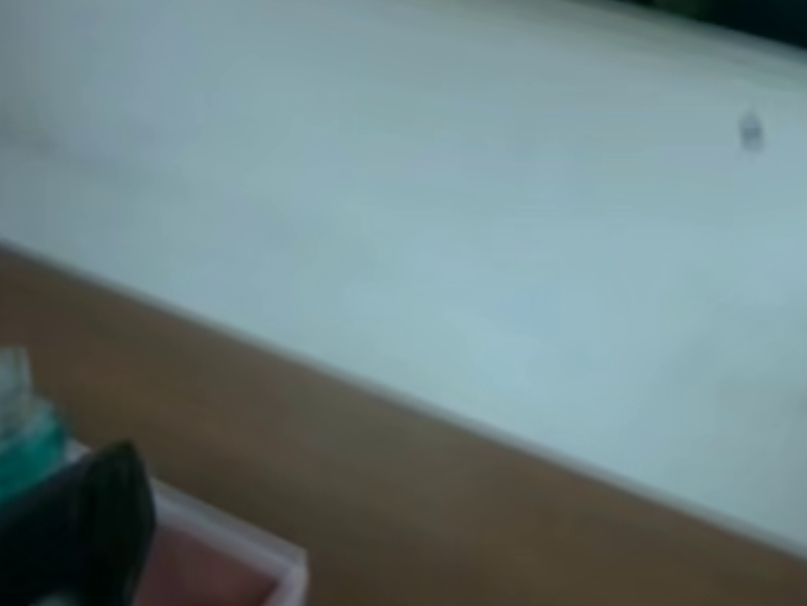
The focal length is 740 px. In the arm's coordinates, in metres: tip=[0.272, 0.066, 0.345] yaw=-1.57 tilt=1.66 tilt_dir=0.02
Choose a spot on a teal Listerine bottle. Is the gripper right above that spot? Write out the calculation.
Teal Listerine bottle: pixel (3, 449)
Spot straight below the gripper: below the picture
Gap right in the picture ~ -0.202 m
Gap up in the picture ~ 0.219 m
Picture right, in the arm's axes = (cos(yaw), sin(yaw)) = (cos(-1.57), sin(-1.57)) = (0.001, -1.000)
Picture up, in the arm's axes = (-sin(yaw), cos(yaw)) = (1.000, 0.001)
Move = gap right * picture right + gap up * picture up = -0.202 * (0.001, -1.000) + 0.219 * (1.000, 0.001) = (0.219, 0.202) m
Target = tip + move = (0.272, 0.066) + (0.219, 0.202) = (0.491, 0.268) m
Length of the move = sqrt(0.219**2 + 0.202**2) = 0.298 m
Lined up (within 0.02 m)? 0.298 >= 0.02, so no
